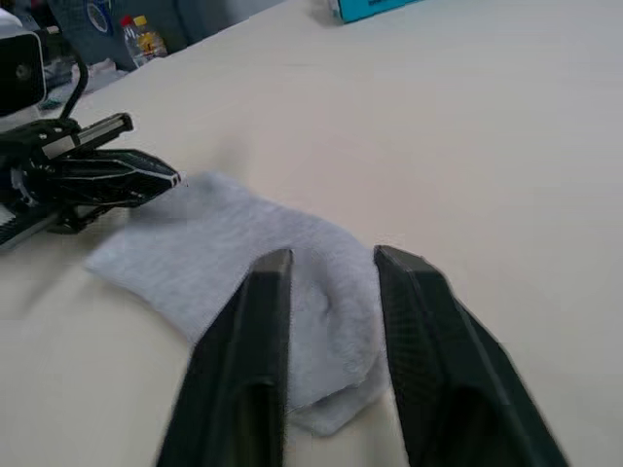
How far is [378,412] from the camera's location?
115mm

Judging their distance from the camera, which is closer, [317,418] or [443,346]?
[443,346]

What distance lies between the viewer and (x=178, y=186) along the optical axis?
0.241 meters

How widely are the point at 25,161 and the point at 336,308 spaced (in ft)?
0.612

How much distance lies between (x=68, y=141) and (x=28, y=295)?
10.1cm

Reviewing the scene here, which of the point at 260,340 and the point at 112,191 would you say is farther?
the point at 112,191

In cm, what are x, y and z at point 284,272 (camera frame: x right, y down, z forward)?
(-0.6, 0.9, 8.0)

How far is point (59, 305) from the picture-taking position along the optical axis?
0.215 metres

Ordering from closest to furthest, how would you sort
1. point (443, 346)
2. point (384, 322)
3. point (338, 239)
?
point (443, 346) < point (384, 322) < point (338, 239)

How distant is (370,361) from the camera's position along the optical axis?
11.8cm

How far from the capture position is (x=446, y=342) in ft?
0.204

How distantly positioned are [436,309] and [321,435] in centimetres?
7.0

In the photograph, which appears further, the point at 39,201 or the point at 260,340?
the point at 39,201

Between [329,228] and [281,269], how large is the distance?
0.097 metres

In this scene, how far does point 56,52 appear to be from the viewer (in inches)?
8.76

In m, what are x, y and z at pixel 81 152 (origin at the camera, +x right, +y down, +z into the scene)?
(-0.132, -0.045, 0.218)

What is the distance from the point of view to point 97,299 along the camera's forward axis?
0.209 m

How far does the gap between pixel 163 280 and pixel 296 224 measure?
0.233 feet

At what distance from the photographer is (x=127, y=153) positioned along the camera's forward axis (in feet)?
0.692

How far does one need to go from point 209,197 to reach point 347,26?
1.329ft

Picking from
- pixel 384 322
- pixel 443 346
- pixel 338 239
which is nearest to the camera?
pixel 443 346

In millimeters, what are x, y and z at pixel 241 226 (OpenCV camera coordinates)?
(-36, -2, 201)

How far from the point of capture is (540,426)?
2.21 inches
